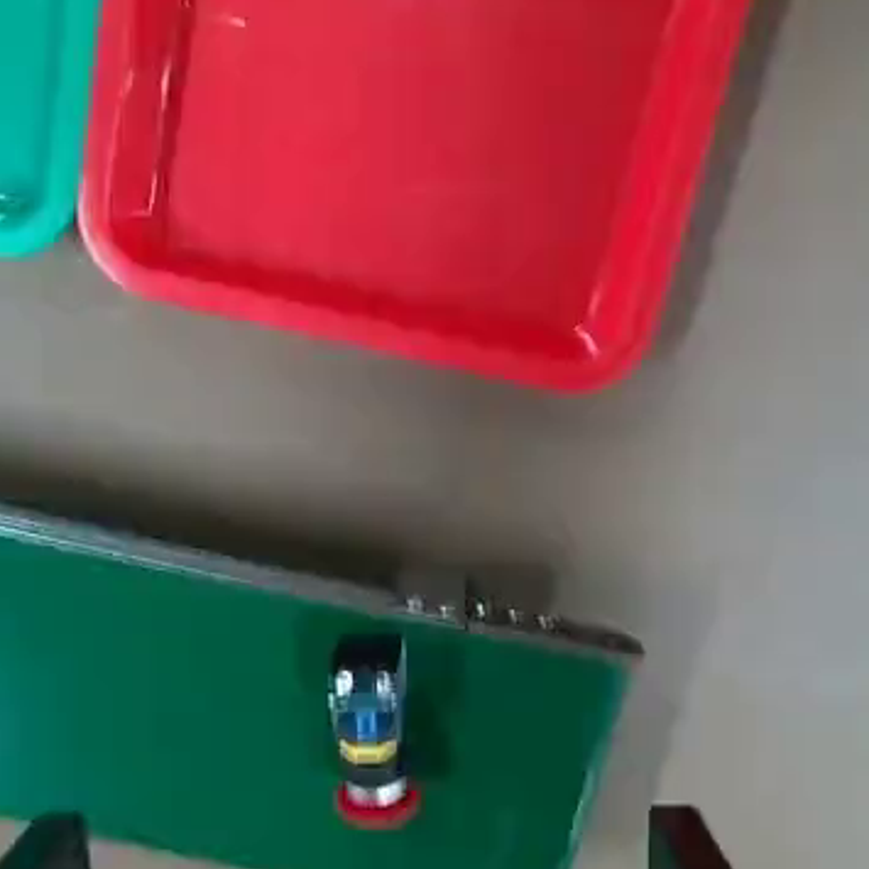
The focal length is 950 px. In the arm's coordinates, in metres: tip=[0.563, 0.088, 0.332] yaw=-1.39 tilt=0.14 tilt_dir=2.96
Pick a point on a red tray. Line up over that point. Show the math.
Red tray: at (407, 121)
Where the gripper would land: (447, 428)
Offset right in the picture ≈ -0.018 m
Offset up in the picture ≈ 0.145 m
Picture right, in the arm's axes = (cos(yaw), sin(yaw)) = (cos(-1.39), sin(-1.39)) = (0.180, -0.984)
Picture up, in the arm's axes = (-sin(yaw), cos(yaw)) = (0.984, 0.180)
Move = offset right × picture right + offset up × picture up = -0.018 × (0.180, -0.984) + 0.145 × (0.984, 0.180) = (0.139, 0.044) m
New position = tip + move = (0.563, 0.088) + (0.139, 0.044) = (0.702, 0.132) m
Distance to move = √(0.139² + 0.044²) = 0.146 m
Lined up already (within 0.02 m)? 0.146 ≥ 0.02, so no
